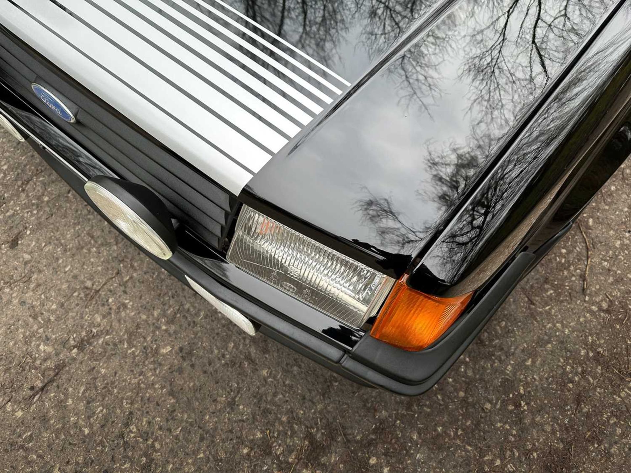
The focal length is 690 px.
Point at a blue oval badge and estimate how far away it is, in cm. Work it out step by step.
Location: (53, 102)
Edges: (31, 84), (74, 122)
Apparent size = √((74 − 31)² + (122 − 84)²) = 57 px
Real size ≈ 10.8 cm
Distance from the camera = focal length × real size ÷ apparent size = 690 × 10.8 ÷ 57 = 130.7 cm
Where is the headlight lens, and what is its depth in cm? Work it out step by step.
Location: (307, 268)
Edges: (235, 232), (379, 305)
Apparent size = √((379 − 235)² + (305 − 232)²) = 161 px
Real size ≈ 27.0 cm
Distance from the camera = focal length × real size ÷ apparent size = 690 × 27.0 ÷ 161 = 115.7 cm
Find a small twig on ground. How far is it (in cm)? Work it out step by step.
Location: (587, 259)
Edges: (579, 220), (586, 292)
Apparent size = √((586 − 579)² + (292 − 220)²) = 72 px
Real size ≈ 18.9 cm
Distance from the camera = focal length × real size ÷ apparent size = 690 × 18.9 ÷ 72 = 181.1 cm
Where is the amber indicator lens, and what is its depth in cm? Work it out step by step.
Location: (416, 316)
Edges: (370, 330), (470, 298)
Apparent size = √((470 − 370)² + (330 − 298)²) = 105 px
Real size ≈ 17.5 cm
Distance from the camera = focal length × real size ÷ apparent size = 690 × 17.5 ÷ 105 = 115.0 cm
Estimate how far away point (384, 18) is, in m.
1.222
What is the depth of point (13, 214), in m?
1.789
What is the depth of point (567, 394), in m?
1.626
